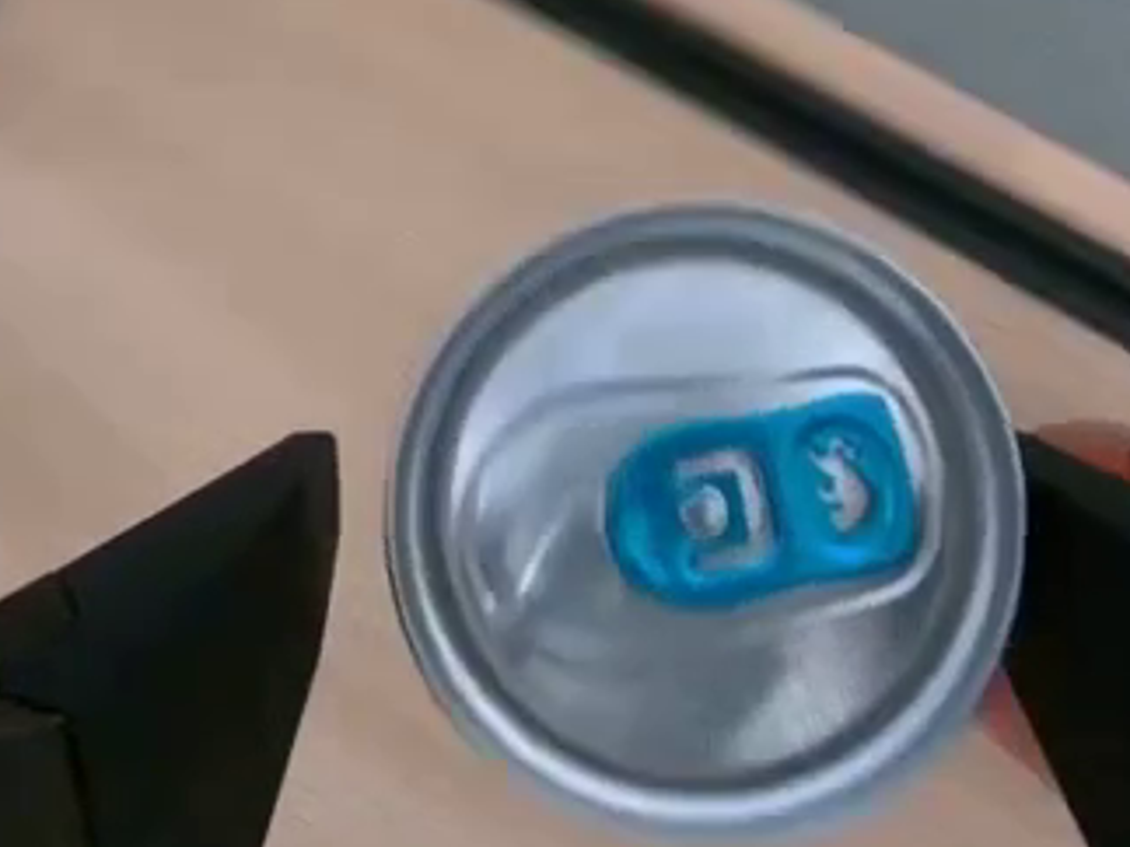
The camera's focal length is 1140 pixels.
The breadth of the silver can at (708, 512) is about 2in.
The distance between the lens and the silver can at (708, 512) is 4in.
